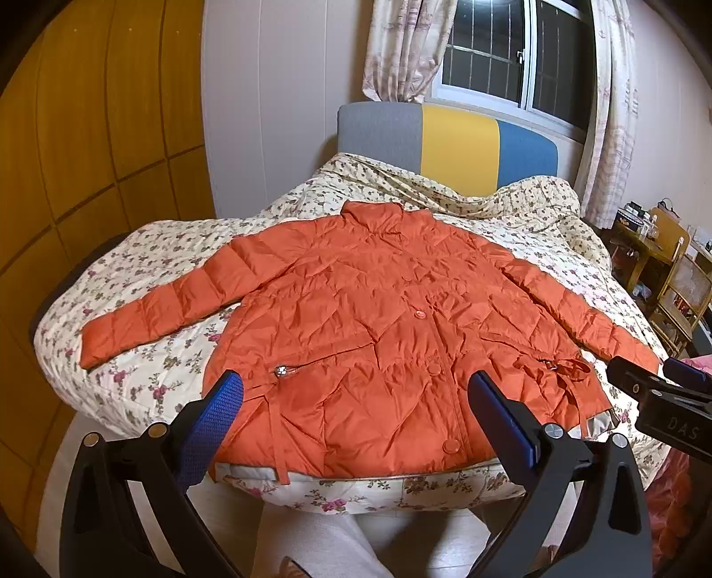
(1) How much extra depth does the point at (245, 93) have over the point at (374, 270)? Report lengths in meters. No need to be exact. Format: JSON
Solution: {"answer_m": 0.70}
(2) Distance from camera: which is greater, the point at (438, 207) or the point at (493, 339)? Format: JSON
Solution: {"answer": "point at (438, 207)"}
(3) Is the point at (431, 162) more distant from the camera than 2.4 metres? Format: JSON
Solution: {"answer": false}
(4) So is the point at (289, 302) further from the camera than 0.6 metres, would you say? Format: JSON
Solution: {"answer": false}
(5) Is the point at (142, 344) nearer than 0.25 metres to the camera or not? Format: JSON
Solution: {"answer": false}
